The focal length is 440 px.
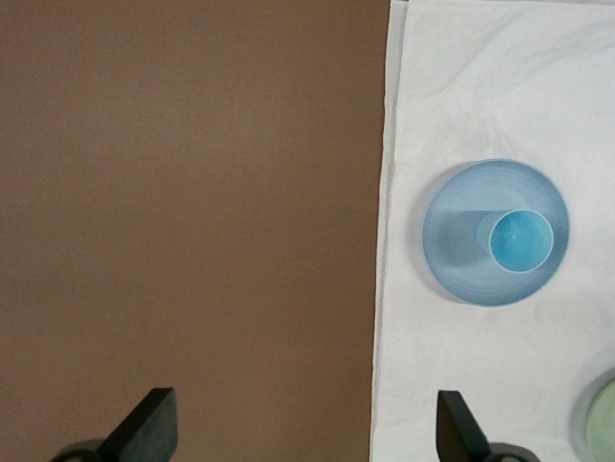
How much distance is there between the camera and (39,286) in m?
0.651

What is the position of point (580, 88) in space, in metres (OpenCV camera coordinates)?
(0.357, -0.186, 0.562)

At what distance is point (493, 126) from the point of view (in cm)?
57.6

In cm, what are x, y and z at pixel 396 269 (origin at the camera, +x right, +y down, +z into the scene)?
(12.4, 5.3, 60.9)

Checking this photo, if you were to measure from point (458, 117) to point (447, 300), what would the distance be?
0.816ft

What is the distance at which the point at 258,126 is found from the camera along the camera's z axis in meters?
0.602

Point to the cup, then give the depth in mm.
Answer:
[520,239], 554 mm

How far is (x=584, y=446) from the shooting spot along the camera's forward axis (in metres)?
0.620

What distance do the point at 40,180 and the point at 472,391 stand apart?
680 mm

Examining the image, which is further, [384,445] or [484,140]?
[384,445]

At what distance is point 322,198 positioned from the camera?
1.990ft

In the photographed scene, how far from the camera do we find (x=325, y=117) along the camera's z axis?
59.3 cm

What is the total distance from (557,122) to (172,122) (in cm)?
51.3

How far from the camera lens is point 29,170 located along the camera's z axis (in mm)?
633

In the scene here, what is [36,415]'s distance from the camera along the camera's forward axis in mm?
678

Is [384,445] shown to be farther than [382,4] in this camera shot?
Yes

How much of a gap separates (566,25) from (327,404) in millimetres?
606
